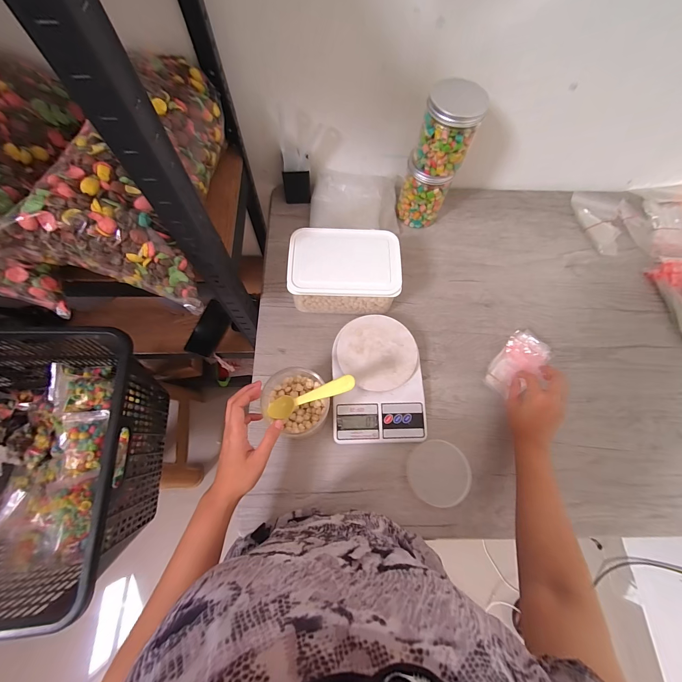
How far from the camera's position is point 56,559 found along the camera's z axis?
52.1 cm

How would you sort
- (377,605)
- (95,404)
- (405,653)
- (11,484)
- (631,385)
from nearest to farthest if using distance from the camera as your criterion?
(405,653), (377,605), (631,385), (95,404), (11,484)

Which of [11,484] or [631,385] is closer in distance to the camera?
[631,385]

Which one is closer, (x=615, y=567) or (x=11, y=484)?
(x=11, y=484)

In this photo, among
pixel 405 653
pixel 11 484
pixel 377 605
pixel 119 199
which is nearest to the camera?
pixel 405 653

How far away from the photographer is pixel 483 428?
0.500 m

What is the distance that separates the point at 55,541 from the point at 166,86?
2.415 ft

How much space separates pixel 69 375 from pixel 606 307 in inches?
43.18

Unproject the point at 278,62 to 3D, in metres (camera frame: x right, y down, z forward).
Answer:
(-0.104, -0.466, 0.513)

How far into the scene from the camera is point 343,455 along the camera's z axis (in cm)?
48.2

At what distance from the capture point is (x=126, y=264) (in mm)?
396

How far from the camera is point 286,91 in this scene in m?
0.544

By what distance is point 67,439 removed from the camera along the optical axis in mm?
604

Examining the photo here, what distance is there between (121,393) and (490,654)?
56.4cm

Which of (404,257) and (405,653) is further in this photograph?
(404,257)

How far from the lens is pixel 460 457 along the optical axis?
1.595ft

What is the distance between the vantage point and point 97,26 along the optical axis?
0.706ft

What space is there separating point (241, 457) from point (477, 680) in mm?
276

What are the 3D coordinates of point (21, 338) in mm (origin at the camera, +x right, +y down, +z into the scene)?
(-795, -7, 765)

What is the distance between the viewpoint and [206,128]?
0.469m

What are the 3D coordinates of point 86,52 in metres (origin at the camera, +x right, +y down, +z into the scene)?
(-0.178, -0.201, 0.215)

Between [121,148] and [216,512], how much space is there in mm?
378

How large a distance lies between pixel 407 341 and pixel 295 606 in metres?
0.392
